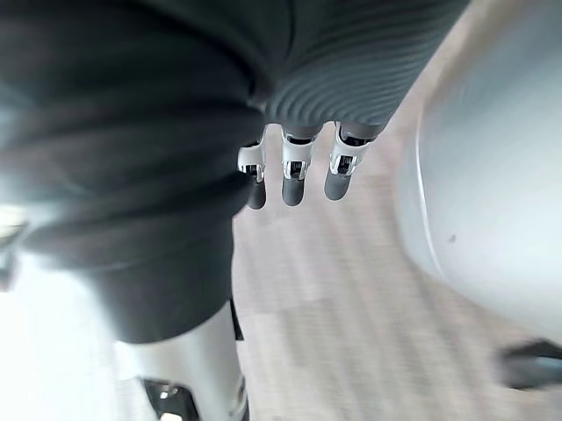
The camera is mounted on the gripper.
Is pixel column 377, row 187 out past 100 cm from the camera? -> no
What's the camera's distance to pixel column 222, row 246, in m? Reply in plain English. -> Looking through the camera, pixel column 222, row 246 is about 0.07 m away.
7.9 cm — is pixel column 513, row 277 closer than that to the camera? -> no
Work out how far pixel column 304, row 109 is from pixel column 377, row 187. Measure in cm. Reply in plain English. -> Pixel column 304, row 109 and pixel column 377, row 187 sit about 54 cm from each other.
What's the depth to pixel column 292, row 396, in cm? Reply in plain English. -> From the lens, pixel column 292, row 396 is about 64 cm away.
